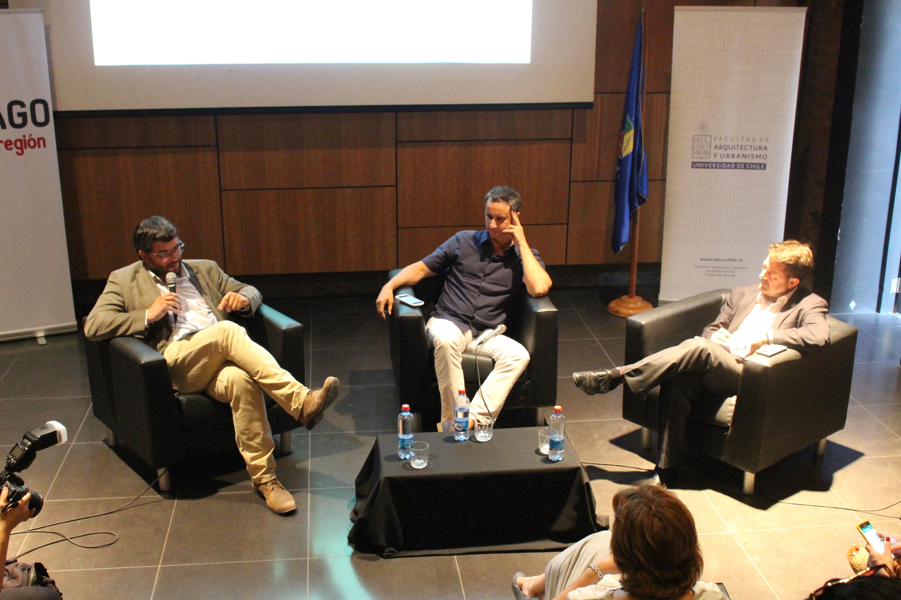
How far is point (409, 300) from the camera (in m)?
4.141
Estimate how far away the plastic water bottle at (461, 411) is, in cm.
344.5
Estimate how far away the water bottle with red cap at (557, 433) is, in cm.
325.0
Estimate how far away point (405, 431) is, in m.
3.332
